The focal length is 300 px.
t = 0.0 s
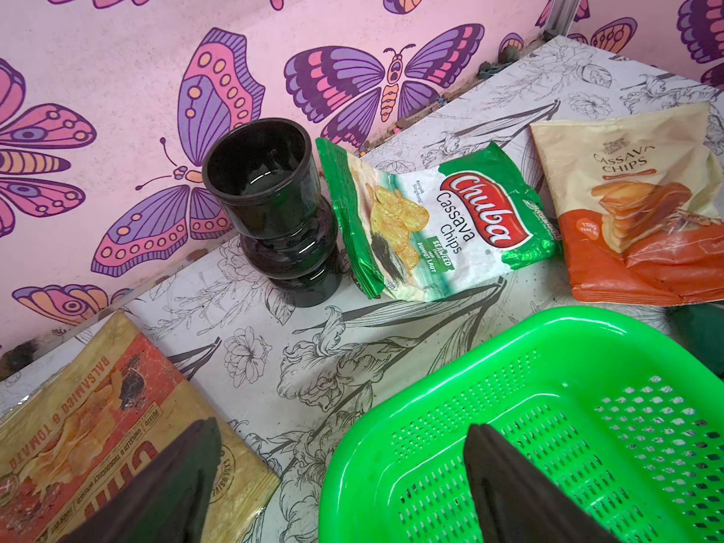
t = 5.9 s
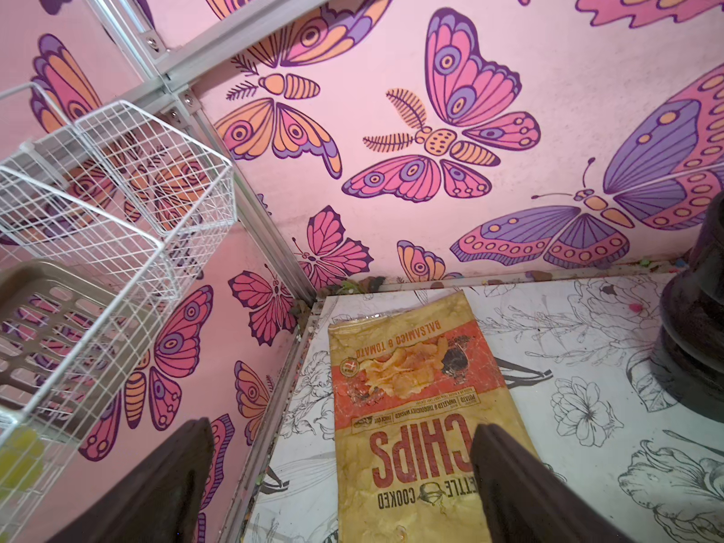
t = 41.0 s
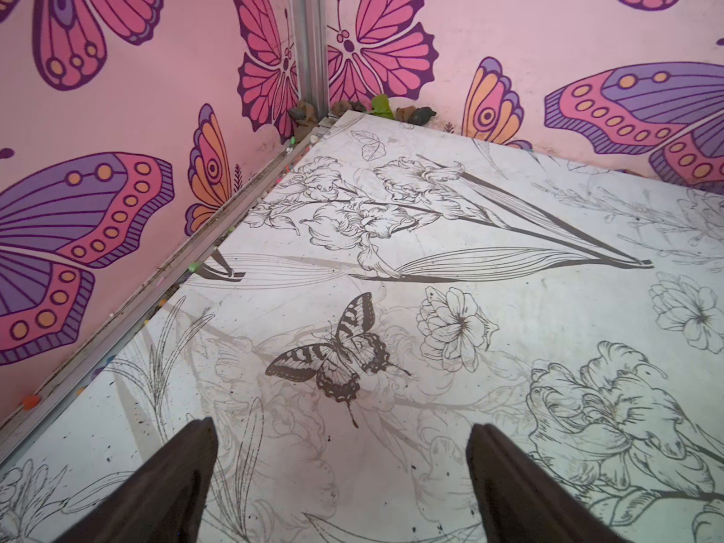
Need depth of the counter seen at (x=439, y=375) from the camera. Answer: about 0.199 m
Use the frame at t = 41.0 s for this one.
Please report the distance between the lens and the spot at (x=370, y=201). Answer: about 0.299 m
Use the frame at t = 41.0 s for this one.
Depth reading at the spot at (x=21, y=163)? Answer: about 0.176 m
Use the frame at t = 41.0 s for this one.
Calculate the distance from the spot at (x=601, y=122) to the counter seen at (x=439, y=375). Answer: about 0.344 m
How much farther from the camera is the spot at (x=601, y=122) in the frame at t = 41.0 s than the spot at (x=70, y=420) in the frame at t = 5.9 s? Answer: 0.191 m
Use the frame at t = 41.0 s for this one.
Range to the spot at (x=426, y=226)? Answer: about 0.281 m
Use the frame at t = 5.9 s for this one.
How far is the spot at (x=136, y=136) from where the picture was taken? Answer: about 0.336 m
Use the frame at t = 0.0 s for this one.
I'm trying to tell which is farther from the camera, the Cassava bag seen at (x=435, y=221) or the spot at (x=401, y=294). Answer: the Cassava bag seen at (x=435, y=221)
